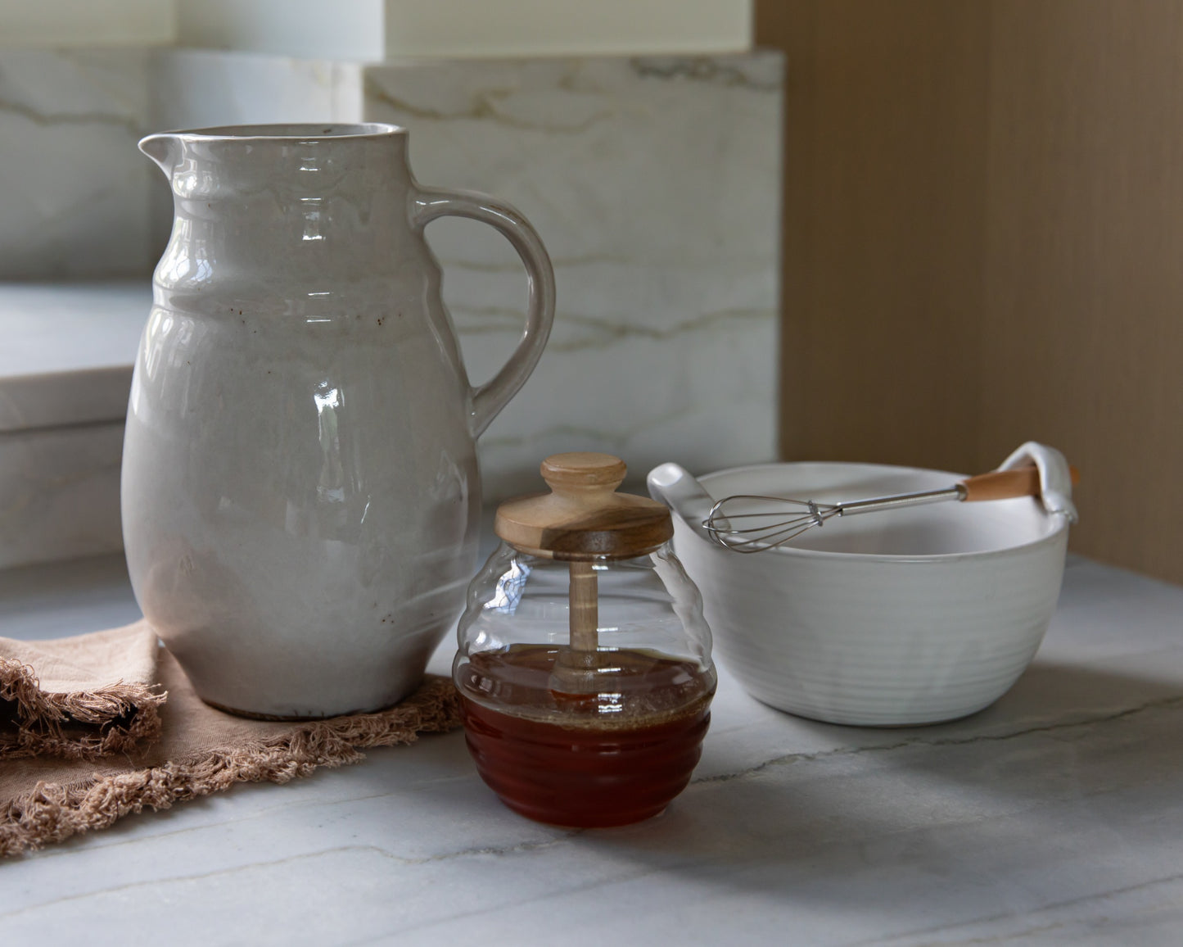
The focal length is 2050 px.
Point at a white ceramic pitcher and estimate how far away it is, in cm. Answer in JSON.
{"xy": [306, 418], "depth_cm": 82.4}
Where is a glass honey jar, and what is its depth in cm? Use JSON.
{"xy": [584, 652], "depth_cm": 79.1}
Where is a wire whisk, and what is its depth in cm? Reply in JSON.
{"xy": [810, 513], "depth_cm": 90.8}
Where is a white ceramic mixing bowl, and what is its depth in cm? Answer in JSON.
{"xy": [877, 595], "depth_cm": 82.8}
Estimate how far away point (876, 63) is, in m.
1.311
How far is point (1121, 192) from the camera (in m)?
1.232
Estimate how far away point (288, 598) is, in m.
0.836
